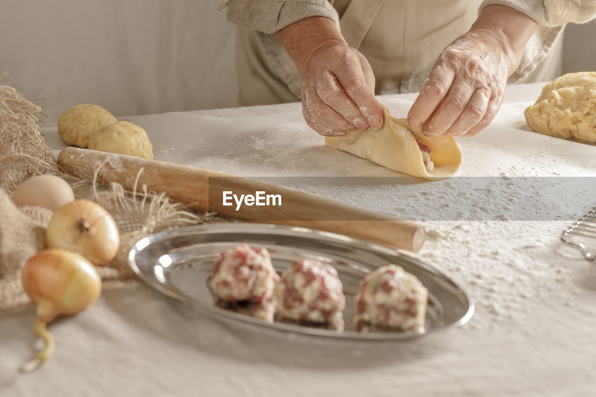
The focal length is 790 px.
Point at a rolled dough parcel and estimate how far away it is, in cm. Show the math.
Position in the image: (402, 148)
Endpoints: (326, 136), (462, 159)
Size in pixels = √((462 − 326)² + (159 − 136)²) = 138 px
Real size ≈ 18.4 cm
Distance from the camera = focal length × real size / size in pixels = 790 × 18.4 / 138 = 105.3 cm
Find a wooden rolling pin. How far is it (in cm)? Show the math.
Position in the image: (219, 183)
Endpoints: (61, 156), (424, 237)
Size in pixels = √((424 − 61)² + (237 − 156)²) = 372 px
Real size ≈ 39.2 cm
Distance from the camera = focal length × real size / size in pixels = 790 × 39.2 / 372 = 83.2 cm
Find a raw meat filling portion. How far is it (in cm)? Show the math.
Position in the image: (391, 299)
Endpoints: (355, 294), (426, 305)
Size in pixels = √((426 − 355)² + (305 − 294)²) = 72 px
Real size ≈ 5.6 cm
Distance from the camera = focal length × real size / size in pixels = 790 × 5.6 / 72 = 61.4 cm
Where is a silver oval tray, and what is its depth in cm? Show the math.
Position in the image: (285, 246)
Endpoints: (130, 252), (471, 301)
Size in pixels = √((471 − 130)² + (301 − 252)²) = 345 px
Real size ≈ 30.8 cm
Distance from the camera = focal length × real size / size in pixels = 790 × 30.8 / 345 = 70.5 cm
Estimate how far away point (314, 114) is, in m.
1.085
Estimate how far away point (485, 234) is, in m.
0.832
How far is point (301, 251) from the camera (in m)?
0.727
